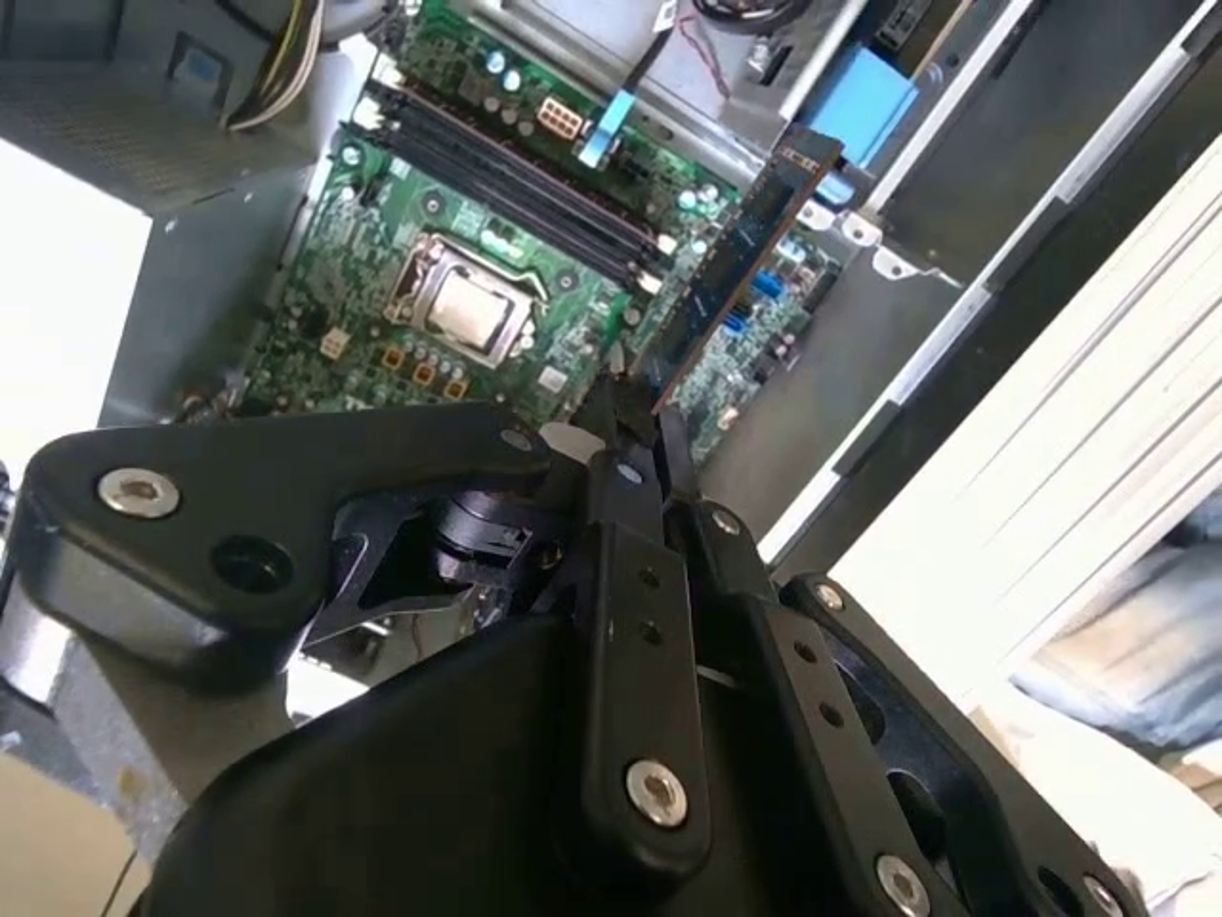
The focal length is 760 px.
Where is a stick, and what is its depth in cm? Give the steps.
Pixel: (734, 268)
Endpoints: (645, 377), (821, 134)
Size in the image = sqrt((821 - 645)**2 + (377 - 134)**2) = 300 px
Actual size ~ 5.8 cm
Depth = focal length * actual size / size in the image = 760 * 5.8 / 300 = 14.7 cm
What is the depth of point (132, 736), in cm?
6.0
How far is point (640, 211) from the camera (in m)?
0.371
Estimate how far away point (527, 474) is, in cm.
10.7
